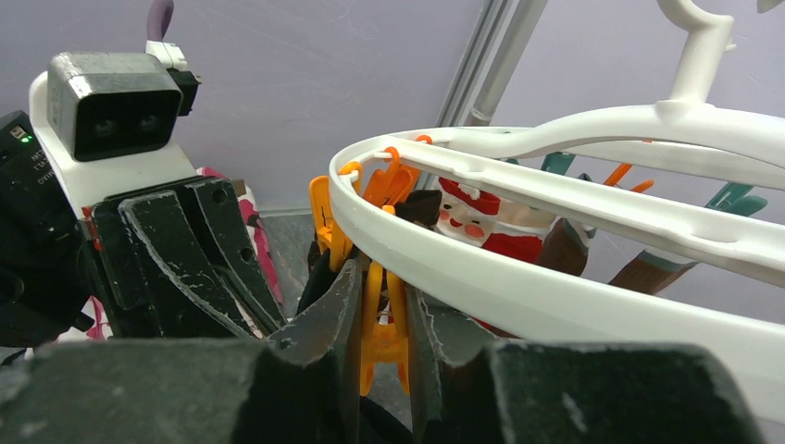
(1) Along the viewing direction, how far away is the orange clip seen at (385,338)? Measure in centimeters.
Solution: 12.9 cm
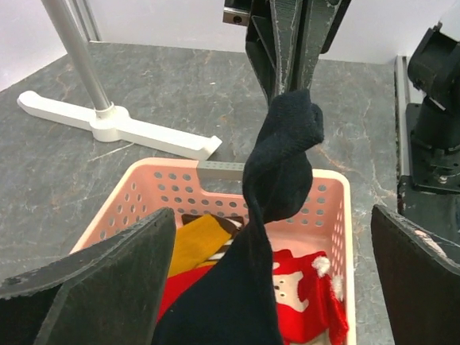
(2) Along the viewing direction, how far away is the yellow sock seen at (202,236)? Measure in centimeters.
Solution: 32.4 cm
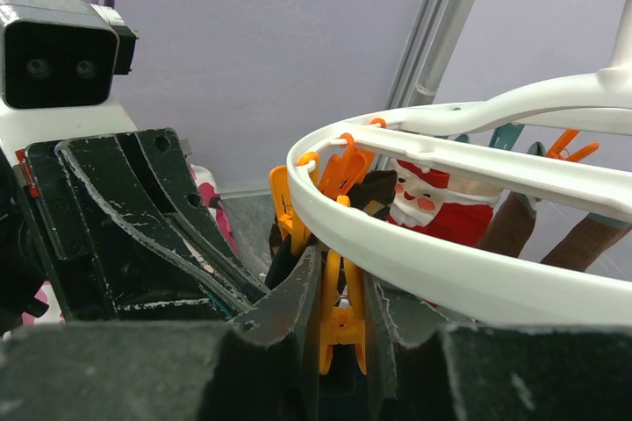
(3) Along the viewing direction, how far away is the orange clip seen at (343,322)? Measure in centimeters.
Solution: 13.6 cm
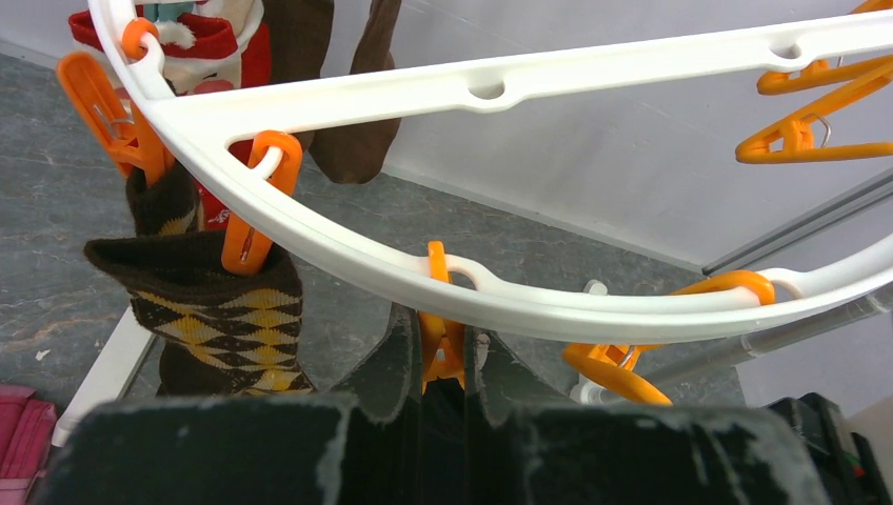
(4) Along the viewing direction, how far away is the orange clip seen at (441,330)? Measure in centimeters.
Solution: 11.4 cm
